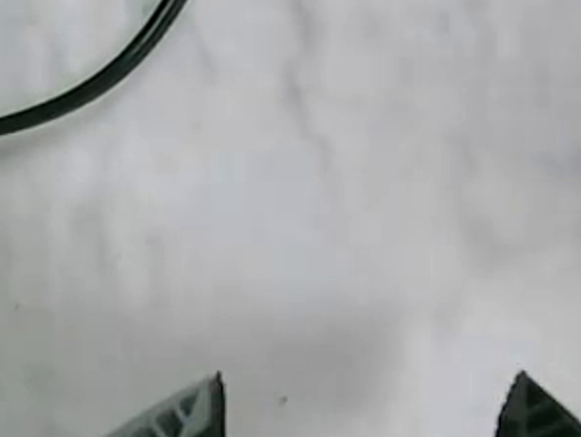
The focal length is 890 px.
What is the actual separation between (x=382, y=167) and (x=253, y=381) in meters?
0.04

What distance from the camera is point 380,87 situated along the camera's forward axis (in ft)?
0.46

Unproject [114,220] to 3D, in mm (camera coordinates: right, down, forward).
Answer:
(-29, 0, 147)

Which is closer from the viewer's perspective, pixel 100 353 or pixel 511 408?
pixel 511 408

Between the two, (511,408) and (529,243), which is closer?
(511,408)

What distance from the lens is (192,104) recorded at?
0.14m

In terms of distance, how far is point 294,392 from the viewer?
0.472 feet

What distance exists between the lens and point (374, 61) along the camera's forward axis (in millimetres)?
141

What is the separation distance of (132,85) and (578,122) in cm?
7.0

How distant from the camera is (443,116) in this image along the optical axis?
0.458ft

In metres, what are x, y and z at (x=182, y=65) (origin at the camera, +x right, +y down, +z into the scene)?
(-0.018, -0.025, 0.145)

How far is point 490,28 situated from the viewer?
138 mm

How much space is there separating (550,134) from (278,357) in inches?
2.16

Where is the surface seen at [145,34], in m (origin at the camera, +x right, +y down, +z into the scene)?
(-0.023, -0.030, 0.143)

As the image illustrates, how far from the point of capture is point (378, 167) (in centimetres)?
14.1

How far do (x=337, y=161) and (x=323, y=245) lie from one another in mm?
14

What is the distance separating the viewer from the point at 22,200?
0.490 feet

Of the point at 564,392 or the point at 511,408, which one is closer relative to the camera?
the point at 511,408

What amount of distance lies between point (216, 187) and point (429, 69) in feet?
0.13

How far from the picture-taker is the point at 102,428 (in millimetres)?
148
